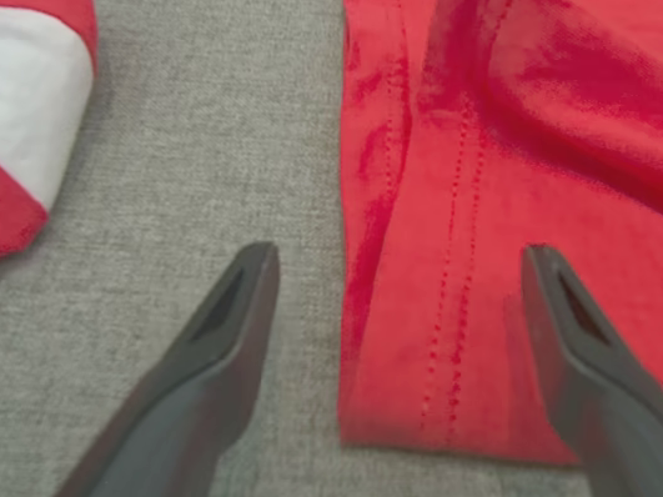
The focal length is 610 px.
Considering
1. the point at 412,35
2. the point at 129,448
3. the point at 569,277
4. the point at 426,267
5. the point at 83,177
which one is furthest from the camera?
the point at 412,35

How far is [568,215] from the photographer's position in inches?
4.97

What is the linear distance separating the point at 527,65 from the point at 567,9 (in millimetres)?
14

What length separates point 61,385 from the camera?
0.113m

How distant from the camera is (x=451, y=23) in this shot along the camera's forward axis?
0.131 m

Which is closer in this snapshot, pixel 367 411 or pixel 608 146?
pixel 367 411

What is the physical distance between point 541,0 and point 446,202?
1.86 inches

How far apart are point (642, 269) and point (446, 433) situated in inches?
2.12

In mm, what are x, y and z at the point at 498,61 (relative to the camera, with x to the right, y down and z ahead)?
(37, -42, 132)

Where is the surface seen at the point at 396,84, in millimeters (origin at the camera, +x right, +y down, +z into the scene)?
(16, -41, 148)

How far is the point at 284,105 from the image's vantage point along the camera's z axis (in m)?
0.155

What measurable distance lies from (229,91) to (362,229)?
0.057m

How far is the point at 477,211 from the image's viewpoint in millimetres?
127

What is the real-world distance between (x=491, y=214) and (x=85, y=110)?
0.330 feet

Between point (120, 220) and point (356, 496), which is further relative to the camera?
point (120, 220)

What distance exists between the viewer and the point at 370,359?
0.109 metres

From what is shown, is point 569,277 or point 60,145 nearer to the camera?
point 569,277

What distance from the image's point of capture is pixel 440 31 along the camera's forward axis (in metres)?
0.134

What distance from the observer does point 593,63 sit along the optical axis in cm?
12.9

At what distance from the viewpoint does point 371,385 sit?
10.6 centimetres

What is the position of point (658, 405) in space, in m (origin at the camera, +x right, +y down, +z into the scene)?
(0.040, 0.019, 0.072)

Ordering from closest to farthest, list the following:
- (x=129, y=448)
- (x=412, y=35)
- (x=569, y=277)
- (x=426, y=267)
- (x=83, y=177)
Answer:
(x=129, y=448)
(x=569, y=277)
(x=426, y=267)
(x=83, y=177)
(x=412, y=35)

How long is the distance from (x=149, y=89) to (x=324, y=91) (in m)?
0.044
